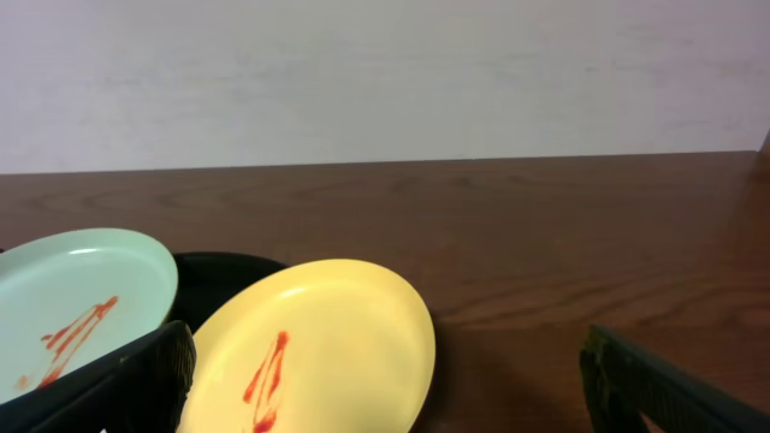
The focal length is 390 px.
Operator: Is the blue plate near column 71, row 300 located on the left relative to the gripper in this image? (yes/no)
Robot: yes
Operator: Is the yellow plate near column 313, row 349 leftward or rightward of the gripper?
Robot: left
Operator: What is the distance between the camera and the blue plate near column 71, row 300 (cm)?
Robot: 33.5 centimetres
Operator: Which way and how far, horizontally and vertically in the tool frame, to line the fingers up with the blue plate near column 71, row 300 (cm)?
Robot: 27.0 centimetres to the left and 13.5 centimetres down
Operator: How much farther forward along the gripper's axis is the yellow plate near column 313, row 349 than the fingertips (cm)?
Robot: 14.6 centimetres
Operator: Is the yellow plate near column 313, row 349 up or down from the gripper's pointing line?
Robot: down
